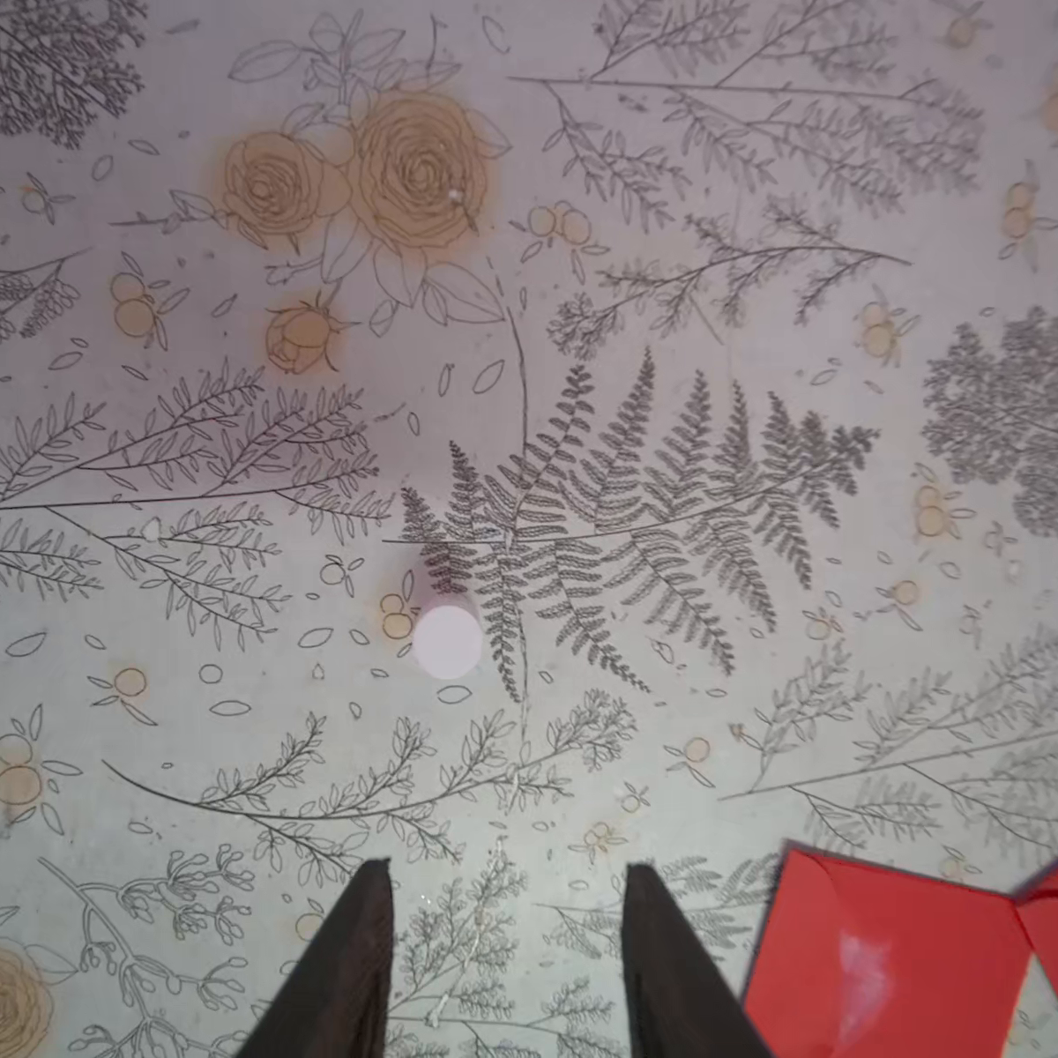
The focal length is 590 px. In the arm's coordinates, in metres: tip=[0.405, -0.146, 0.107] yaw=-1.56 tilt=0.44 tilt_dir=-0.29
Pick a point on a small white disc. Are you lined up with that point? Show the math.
Small white disc: pixel (449, 642)
Where the gripper would land: (484, 707)
Gap right in the picture ≈ -0.011 m
Gap up in the picture ≈ 0.024 m
Picture right, in the arm's axes = (cos(yaw), sin(yaw)) = (cos(-1.56), sin(-1.56)) = (0.011, -1.000)
Picture up, in the arm's axes = (-sin(yaw), cos(yaw)) = (1.000, 0.011)
Move = gap right × picture right + gap up × picture up = -0.011 × (0.011, -1.000) + 0.024 × (1.000, 0.011) = (0.024, 0.011) m
New position = tip + move = (0.405, -0.146) + (0.024, 0.011) = (0.429, -0.135) m
Distance to move = √(0.024² + 0.011²) = 0.026 m
Lined up (within 0.02 m)? 0.026 ≥ 0.02, so no
